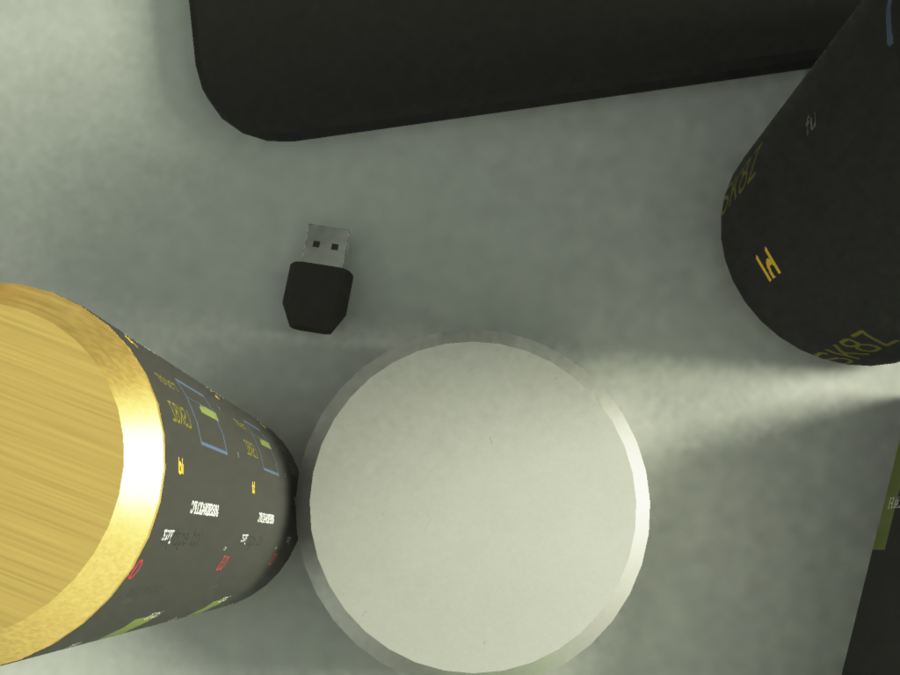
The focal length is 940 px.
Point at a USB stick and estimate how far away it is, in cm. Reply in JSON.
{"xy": [319, 281], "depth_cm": 25.8}
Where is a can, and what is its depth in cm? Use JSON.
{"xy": [123, 484], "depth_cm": 12.3}
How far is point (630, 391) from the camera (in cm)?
26.1
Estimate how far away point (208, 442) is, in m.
0.155
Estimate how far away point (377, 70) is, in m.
0.272
